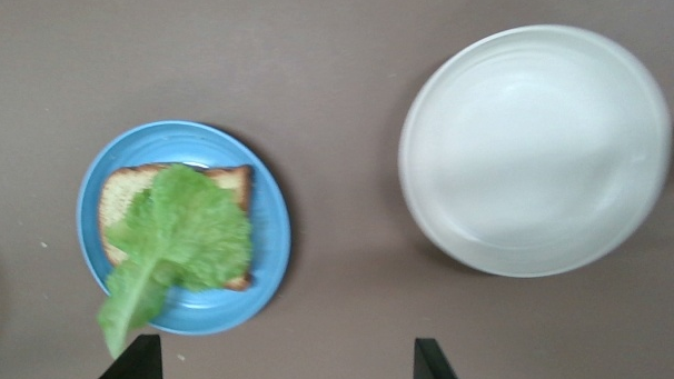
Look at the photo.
Operator: If the plate located at column 536, row 136 were pushed directly away from the centre of the photo, which way would it move in the image, left or right?
Robot: right
Operator: Gust hitting the plate located at column 536, row 136 on its centre-facing side: would it move left or right in the photo?
Robot: right
